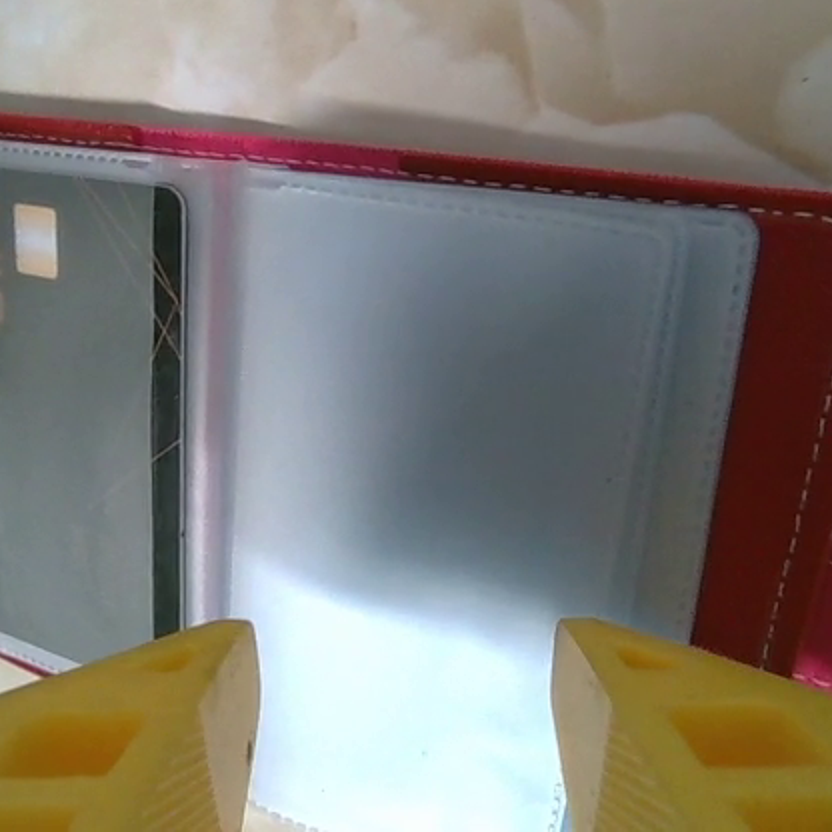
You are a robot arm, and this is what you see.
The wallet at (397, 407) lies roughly 0.035 meters from the fingertips.
